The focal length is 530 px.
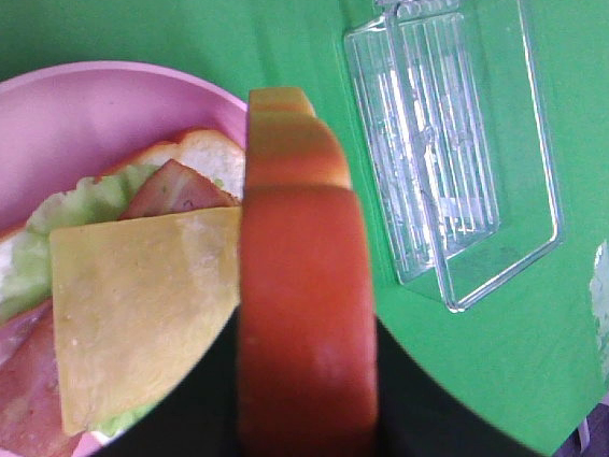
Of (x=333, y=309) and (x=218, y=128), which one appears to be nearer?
(x=333, y=309)

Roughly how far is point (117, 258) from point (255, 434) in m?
0.16

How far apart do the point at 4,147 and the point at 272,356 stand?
0.19m

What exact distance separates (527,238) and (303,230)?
37.8cm

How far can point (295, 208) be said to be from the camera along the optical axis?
0.243 feet

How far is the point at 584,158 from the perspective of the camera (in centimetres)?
51.0

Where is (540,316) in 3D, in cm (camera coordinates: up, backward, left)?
(-7.7, -47.9, -20.8)

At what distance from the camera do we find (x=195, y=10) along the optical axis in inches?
10.57

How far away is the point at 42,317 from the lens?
0.669 ft

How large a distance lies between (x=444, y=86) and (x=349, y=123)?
9.6cm

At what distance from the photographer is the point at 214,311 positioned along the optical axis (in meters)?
0.25

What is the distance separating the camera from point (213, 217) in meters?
0.24

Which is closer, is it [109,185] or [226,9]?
[109,185]

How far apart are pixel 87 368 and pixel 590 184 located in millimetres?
482

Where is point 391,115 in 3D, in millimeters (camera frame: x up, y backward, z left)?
(75, -348, -57)

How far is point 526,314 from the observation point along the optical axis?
466 mm

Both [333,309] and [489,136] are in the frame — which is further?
[489,136]

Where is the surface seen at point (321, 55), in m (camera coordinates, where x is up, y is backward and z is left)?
(0.105, -0.317, -0.010)

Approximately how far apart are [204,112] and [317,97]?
91 mm

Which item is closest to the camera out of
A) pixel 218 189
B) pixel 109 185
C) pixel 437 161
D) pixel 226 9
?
pixel 109 185

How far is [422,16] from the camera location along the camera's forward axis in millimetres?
362

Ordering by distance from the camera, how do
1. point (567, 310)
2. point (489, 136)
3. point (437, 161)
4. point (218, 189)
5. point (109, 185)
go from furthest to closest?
point (567, 310) > point (489, 136) > point (437, 161) > point (218, 189) > point (109, 185)

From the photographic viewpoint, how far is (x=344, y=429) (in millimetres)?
70
